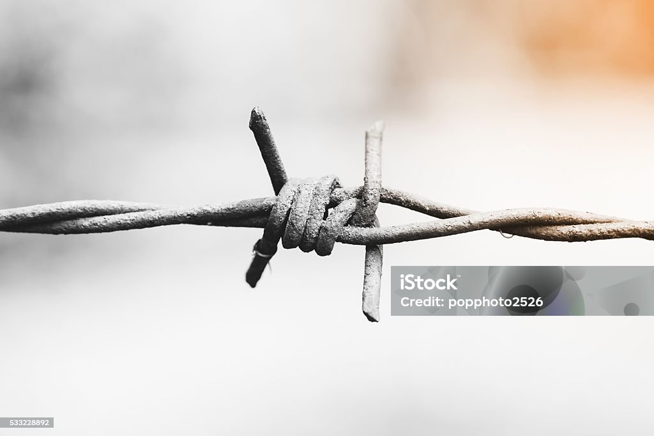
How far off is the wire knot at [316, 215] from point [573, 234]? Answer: about 3.8 cm
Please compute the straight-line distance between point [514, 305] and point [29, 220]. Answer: about 8.2 cm
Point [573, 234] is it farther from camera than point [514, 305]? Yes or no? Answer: no
